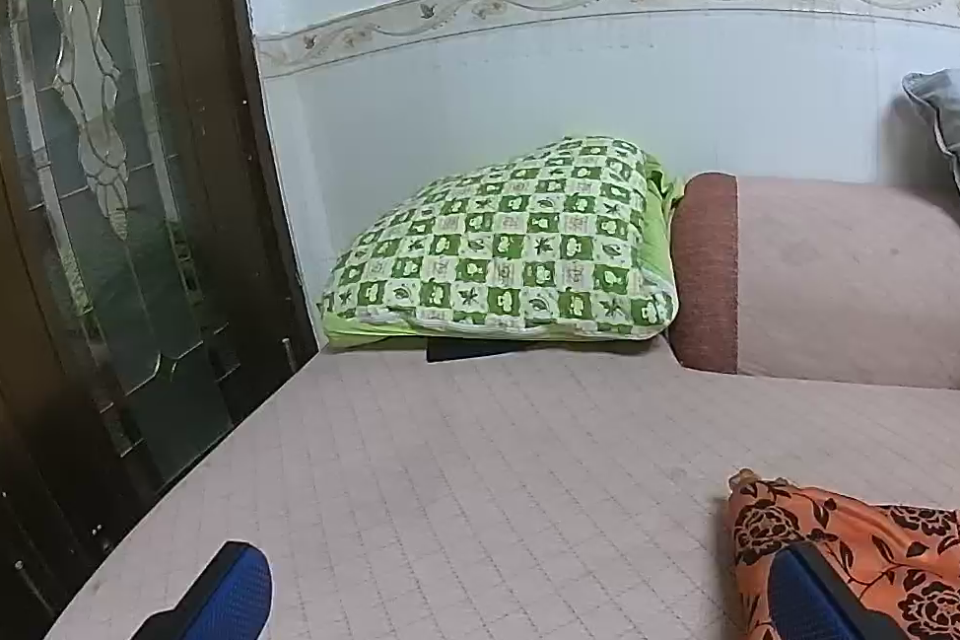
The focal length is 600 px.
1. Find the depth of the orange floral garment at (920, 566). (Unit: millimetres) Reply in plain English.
Looks like 380 mm.
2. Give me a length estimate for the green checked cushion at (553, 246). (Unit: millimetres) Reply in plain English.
About 482 mm.
